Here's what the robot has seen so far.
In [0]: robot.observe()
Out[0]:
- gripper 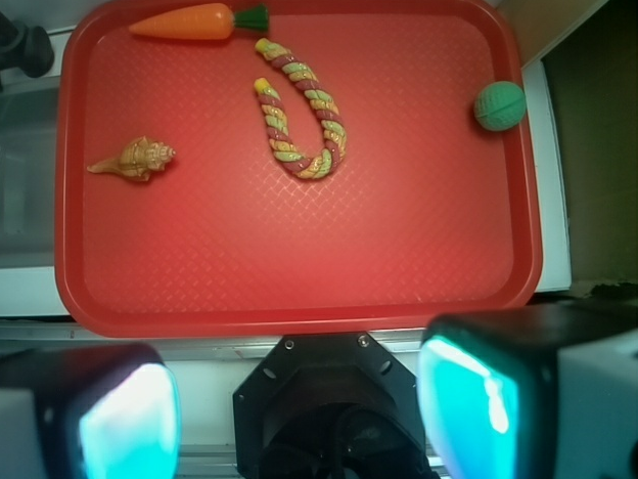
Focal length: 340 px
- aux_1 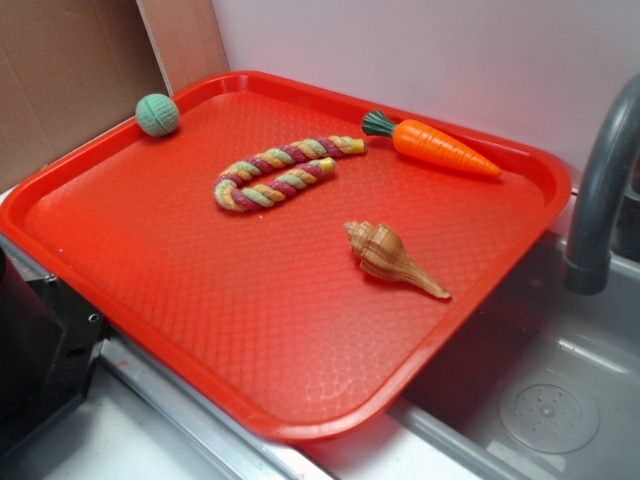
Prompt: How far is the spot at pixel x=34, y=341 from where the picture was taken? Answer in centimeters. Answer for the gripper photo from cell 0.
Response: 26.3 centimetres

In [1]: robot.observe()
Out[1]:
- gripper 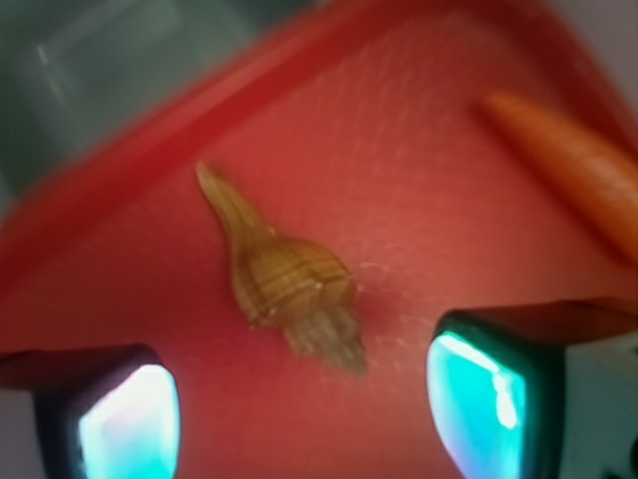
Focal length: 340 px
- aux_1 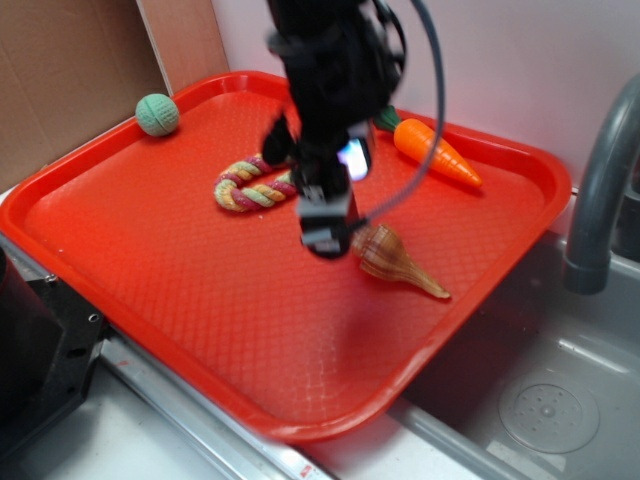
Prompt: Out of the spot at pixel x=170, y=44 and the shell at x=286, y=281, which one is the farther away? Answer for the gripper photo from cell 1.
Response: the spot at pixel x=170, y=44

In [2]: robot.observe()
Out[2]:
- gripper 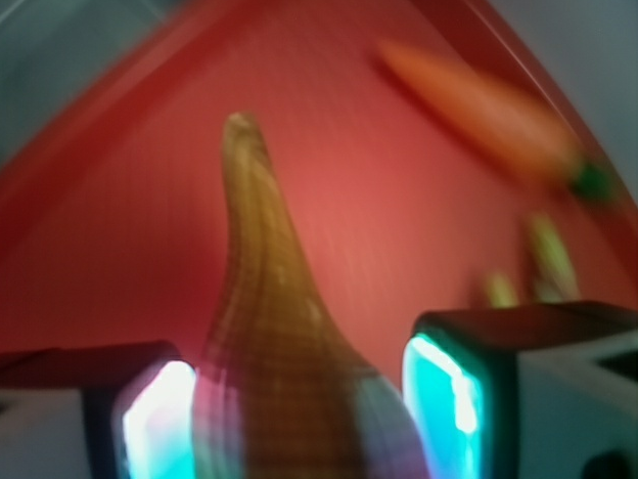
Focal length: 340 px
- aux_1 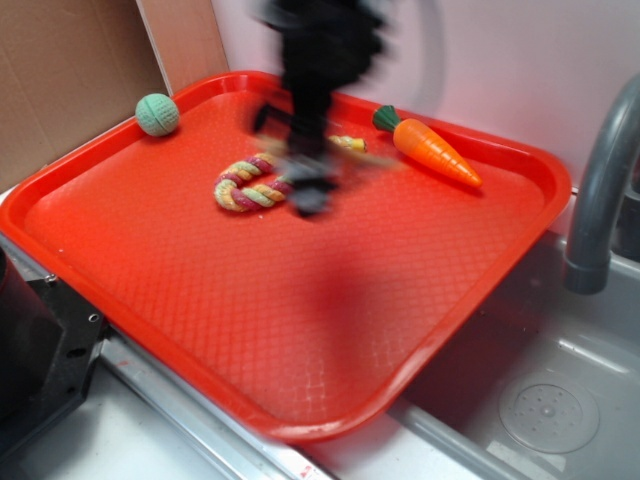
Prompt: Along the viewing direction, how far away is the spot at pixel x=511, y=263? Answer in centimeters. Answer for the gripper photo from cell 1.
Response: 12.1 centimetres

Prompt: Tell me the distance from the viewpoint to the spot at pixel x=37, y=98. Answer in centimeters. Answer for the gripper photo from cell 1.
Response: 13.1 centimetres

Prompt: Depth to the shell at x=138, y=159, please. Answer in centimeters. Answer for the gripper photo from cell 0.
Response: 24.8 centimetres

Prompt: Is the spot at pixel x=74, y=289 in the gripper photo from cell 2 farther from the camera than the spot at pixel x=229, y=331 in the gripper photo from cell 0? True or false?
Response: false

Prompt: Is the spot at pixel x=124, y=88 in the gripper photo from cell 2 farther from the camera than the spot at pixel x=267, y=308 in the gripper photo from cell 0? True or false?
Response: false

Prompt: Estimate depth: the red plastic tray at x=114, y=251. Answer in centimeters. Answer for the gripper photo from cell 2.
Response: 12.1 centimetres

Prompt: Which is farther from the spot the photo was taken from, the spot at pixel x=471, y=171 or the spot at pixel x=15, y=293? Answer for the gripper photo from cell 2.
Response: the spot at pixel x=471, y=171

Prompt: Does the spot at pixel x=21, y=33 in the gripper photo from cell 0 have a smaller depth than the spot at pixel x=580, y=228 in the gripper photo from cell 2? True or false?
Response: false

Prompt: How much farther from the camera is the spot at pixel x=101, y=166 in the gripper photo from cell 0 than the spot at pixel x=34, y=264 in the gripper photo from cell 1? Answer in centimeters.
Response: 15.7 centimetres

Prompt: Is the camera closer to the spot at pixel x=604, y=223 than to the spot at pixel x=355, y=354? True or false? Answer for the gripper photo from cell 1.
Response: false

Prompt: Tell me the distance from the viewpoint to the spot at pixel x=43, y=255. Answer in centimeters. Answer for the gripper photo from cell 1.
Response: 10.8 centimetres

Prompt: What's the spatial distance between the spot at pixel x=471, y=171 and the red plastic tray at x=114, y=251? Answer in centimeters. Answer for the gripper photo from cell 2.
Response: 15.2 centimetres

